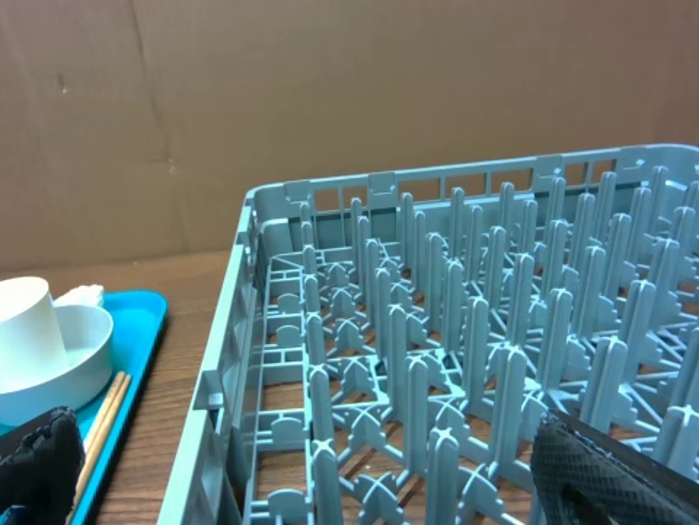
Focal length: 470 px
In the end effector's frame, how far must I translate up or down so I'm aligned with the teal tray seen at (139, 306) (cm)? Down 18.3 cm
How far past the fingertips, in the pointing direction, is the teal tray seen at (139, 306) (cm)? 36.5 cm
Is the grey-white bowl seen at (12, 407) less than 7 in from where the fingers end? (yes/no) No
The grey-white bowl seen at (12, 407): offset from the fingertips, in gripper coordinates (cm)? Left 21.4 cm, down 16.7 cm, forward 19.2 cm
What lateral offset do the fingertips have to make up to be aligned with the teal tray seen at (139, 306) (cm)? Left 17.9 cm
